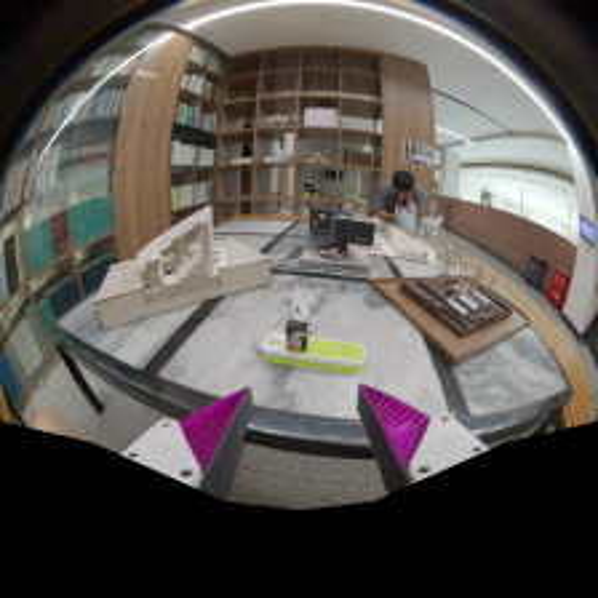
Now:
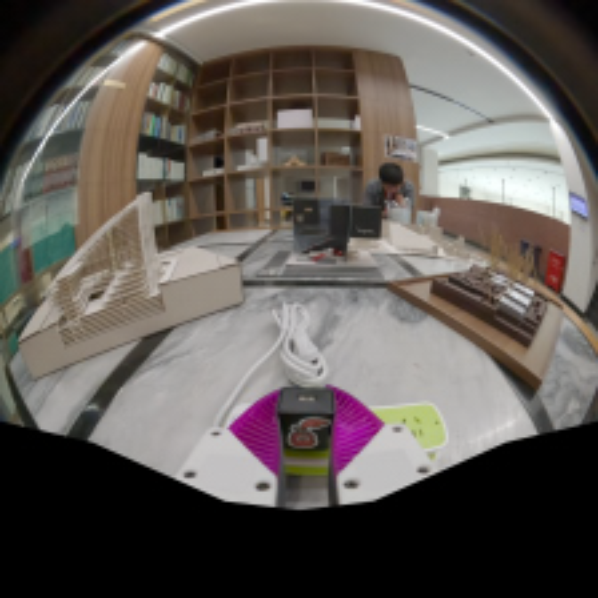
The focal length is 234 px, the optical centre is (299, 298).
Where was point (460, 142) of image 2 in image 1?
[482, 149]
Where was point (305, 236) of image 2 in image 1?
[318, 236]
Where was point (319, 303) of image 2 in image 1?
[318, 288]
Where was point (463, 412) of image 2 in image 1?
[385, 358]
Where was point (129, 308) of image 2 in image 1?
[197, 282]
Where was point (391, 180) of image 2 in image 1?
[402, 186]
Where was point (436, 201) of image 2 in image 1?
[454, 204]
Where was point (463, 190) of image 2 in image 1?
[484, 195]
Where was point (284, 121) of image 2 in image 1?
[310, 118]
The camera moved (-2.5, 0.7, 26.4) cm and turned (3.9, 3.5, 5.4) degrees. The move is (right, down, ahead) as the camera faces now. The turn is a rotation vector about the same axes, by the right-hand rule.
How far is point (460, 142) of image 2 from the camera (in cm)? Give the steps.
Match in image 1: (482, 149)
Lens distortion: too large to triangulate
Estimated depth ≈ 441.1 cm
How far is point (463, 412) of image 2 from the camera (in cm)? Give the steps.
Match in image 1: (385, 358)
Lens distortion: too large to triangulate
Estimated depth ≈ 19.4 cm
